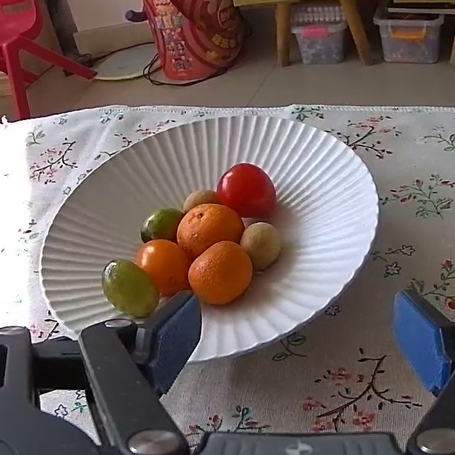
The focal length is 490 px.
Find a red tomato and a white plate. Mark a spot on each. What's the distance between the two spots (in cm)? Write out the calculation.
Red tomato: at (244, 188), depth ≈ 30.6 cm
White plate: at (324, 217), depth ≈ 29.5 cm
Gap across the image ≈ 5.3 cm
Depth gap = 30.6 - 29.5 = 1.1 cm
Straight-line distance = √(gap across the image² + depth gap²) = √(5.3² + 1.1²) = 5.4 cm
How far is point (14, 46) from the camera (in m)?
1.154
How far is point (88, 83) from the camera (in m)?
1.426
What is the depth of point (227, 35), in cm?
128.2
